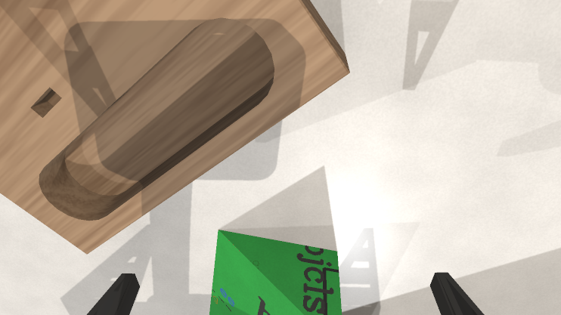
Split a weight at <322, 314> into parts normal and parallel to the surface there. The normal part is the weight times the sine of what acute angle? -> 0°
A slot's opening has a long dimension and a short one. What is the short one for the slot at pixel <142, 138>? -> 1 inch
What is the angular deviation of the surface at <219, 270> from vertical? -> 48°
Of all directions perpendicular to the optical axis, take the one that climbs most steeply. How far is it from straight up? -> 59°
